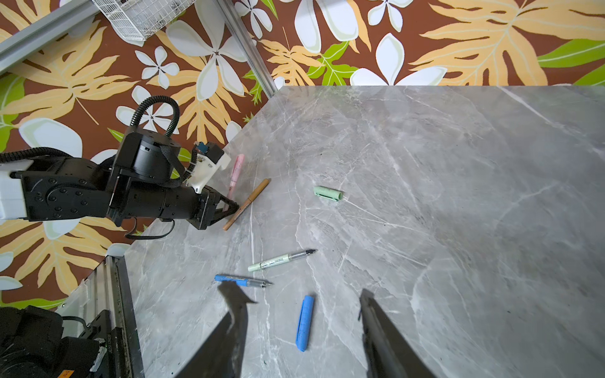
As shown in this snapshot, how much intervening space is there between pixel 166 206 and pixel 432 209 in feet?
1.325

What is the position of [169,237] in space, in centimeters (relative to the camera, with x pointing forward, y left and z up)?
(54.1, 33.8, -11.7)

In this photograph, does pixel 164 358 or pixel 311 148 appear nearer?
pixel 164 358

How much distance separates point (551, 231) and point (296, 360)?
316 mm

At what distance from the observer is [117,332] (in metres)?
0.426

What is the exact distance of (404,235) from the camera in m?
0.290

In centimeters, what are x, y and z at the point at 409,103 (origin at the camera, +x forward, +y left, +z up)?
(43.4, -21.9, 16.2)

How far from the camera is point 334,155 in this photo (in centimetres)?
44.2

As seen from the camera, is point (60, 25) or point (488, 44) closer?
point (488, 44)

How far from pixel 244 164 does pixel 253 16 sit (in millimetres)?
413

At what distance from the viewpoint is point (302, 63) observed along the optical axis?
2.102 ft

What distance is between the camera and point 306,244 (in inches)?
13.80

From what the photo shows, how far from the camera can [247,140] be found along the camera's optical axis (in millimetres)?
656

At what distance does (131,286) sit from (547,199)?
0.750 m

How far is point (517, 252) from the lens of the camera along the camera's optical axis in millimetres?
229

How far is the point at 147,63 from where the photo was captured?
56.7 cm

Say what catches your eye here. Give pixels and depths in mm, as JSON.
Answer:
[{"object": "blue cap", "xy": [304, 322], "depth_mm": 272}]

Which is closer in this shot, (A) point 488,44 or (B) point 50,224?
(A) point 488,44
